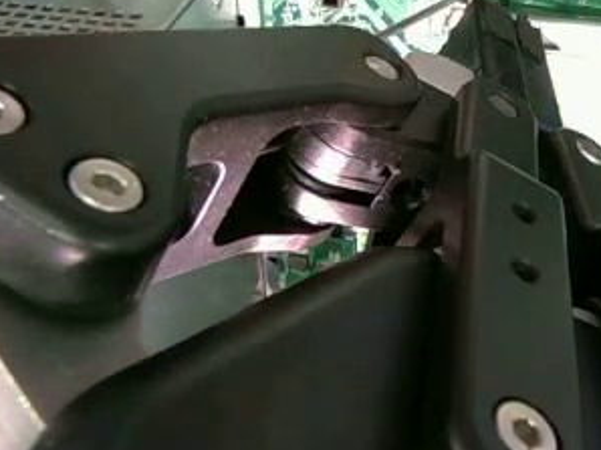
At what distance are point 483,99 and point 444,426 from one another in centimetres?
7.1

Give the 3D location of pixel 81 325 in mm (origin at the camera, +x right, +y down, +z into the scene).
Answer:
(-20, 9, 79)

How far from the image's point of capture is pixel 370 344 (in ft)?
0.261

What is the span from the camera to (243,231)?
0.114 m

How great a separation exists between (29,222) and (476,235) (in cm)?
4.6

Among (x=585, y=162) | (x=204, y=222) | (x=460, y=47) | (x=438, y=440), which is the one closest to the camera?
(x=438, y=440)

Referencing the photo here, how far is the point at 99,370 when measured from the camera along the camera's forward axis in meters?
0.076

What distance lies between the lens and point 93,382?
0.244 ft

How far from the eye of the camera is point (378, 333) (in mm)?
81

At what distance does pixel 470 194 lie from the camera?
0.317ft

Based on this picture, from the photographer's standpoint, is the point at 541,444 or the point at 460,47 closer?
the point at 541,444

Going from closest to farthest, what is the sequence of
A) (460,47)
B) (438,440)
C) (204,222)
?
(438,440) < (204,222) < (460,47)

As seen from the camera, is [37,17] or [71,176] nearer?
[71,176]

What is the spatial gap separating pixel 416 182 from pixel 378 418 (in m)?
0.058

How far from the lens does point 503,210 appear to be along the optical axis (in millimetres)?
96

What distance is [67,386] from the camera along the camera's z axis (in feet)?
0.239

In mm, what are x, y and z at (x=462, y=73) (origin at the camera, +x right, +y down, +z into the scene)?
(29, -27, 141)

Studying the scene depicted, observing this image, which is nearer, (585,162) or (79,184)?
(79,184)

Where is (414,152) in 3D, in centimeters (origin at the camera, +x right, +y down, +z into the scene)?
(1.7, -1.1, 12.1)

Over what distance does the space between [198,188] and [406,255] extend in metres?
0.029

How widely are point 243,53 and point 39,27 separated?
3.85 inches

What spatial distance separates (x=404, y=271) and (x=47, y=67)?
4.3cm

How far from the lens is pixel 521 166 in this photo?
0.114 meters
